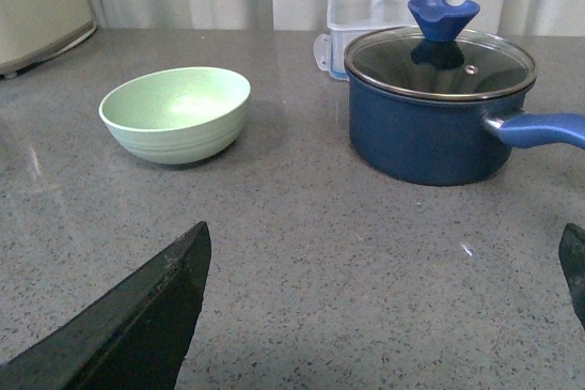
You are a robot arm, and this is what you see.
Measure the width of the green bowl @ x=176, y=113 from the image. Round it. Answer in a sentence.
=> The real width of the green bowl @ x=176, y=113 is roughly 12 cm.
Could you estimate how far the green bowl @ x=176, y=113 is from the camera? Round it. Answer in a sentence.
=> The range from the camera to the green bowl @ x=176, y=113 is 44 cm.
